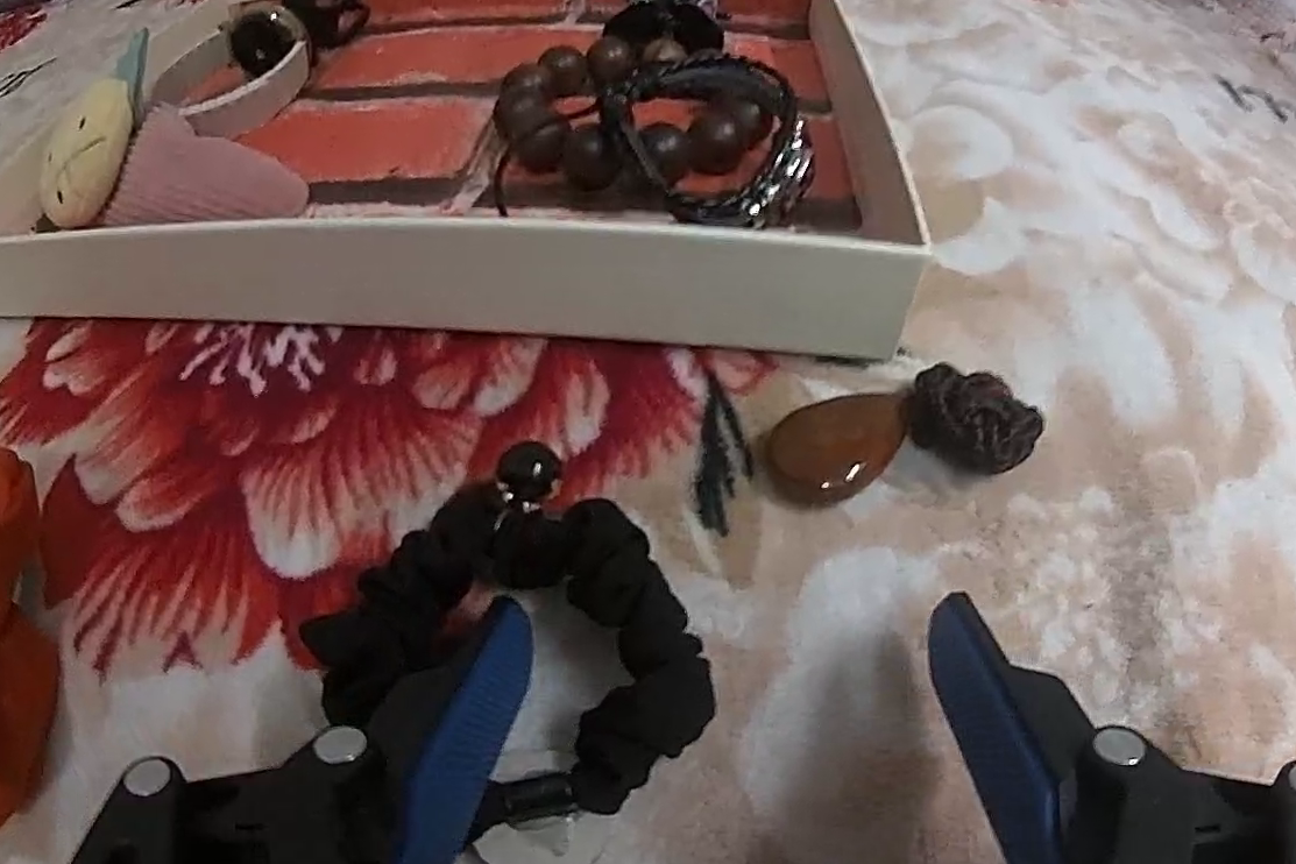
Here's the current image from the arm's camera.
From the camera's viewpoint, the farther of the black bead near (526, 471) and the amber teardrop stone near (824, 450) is the amber teardrop stone.
